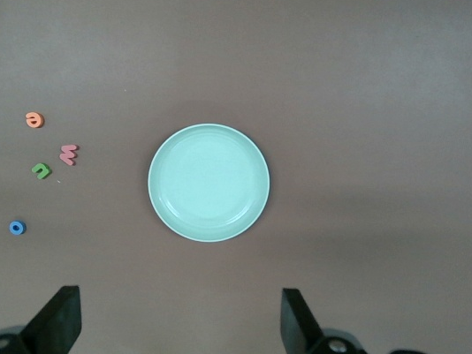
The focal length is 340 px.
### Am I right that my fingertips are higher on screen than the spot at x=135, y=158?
no

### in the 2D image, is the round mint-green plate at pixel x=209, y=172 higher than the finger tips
yes

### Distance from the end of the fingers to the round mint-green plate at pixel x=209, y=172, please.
41.6 cm

